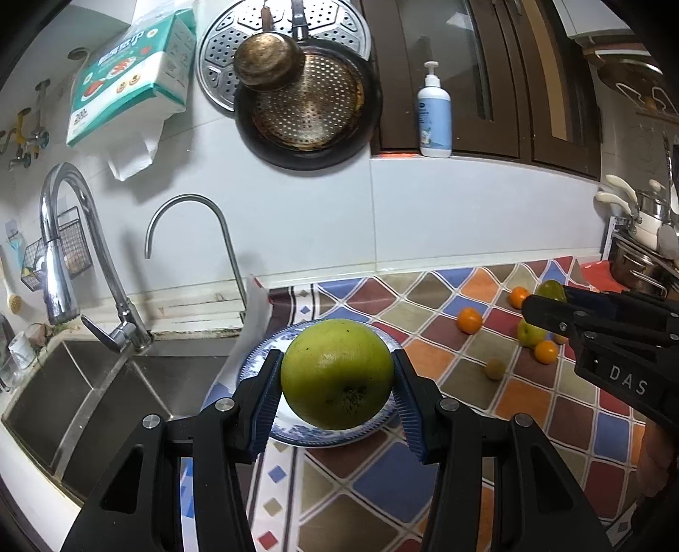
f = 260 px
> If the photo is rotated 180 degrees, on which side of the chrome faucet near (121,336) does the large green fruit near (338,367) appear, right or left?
left
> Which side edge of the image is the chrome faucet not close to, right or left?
right
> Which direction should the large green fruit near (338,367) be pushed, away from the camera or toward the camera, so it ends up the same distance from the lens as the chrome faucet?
away from the camera
